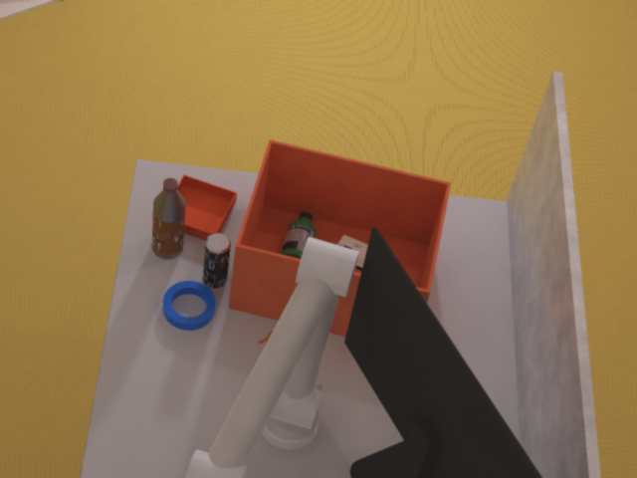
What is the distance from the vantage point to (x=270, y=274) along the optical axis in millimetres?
2661

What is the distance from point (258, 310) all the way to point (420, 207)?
0.423 metres

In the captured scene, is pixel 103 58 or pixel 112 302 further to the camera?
pixel 103 58

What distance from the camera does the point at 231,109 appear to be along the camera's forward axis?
13.227 feet

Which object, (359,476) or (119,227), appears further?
(119,227)

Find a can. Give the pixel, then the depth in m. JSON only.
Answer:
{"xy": [216, 260], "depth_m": 2.728}

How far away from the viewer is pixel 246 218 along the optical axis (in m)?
2.659

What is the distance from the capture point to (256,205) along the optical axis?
278.5 cm

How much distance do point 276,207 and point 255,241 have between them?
106 mm

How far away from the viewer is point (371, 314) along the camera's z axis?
2439mm

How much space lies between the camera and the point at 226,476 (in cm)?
231.4

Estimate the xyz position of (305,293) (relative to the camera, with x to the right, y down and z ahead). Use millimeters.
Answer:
(-24, 98, 2361)

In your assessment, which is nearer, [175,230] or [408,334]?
[408,334]

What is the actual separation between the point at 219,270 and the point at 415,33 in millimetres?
1830

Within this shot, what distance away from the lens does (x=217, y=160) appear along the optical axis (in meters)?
3.897

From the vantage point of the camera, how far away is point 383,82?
4.182m

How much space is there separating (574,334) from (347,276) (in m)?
0.420

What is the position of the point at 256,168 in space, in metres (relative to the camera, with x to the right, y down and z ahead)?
(-0.186, -0.209, 3.896)

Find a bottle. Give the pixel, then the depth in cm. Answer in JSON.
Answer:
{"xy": [168, 221], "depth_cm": 274.0}
